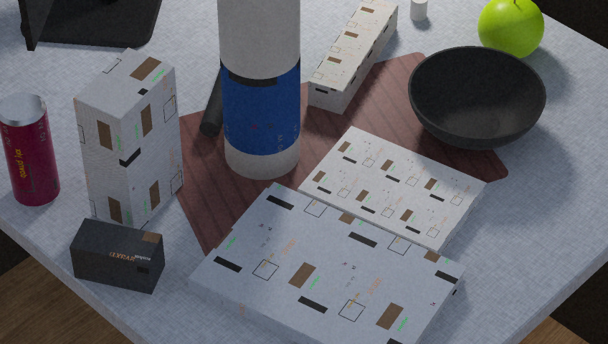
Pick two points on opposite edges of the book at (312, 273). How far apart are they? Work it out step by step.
Real size ≈ 24.6 cm
Edges: (225, 235), (432, 327)
Size in pixels = sqrt((432 - 225)^2 + (327 - 235)^2) = 227 px
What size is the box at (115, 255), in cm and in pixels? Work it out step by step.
Real size ≈ 10.3 cm
Edges: (70, 245), (164, 266)
Size in pixels = sqrt((164 - 70)^2 + (266 - 245)^2) = 96 px
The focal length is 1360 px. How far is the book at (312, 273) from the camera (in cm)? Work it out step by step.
Distance = focal length * real size / size in pixels = 1360 * 24.6 / 227 = 147.4 cm
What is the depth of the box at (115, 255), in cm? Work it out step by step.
Distance = focal length * real size / size in pixels = 1360 * 10.3 / 96 = 145.9 cm
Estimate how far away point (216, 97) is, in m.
1.625
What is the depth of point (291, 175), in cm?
157.1
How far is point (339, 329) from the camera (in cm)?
139.1
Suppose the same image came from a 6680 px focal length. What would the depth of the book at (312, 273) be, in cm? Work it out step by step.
Distance = focal length * real size / size in pixels = 6680 * 24.6 / 227 = 723.9 cm
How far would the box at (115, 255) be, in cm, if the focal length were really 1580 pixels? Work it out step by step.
Distance = focal length * real size / size in pixels = 1580 * 10.3 / 96 = 169.5 cm
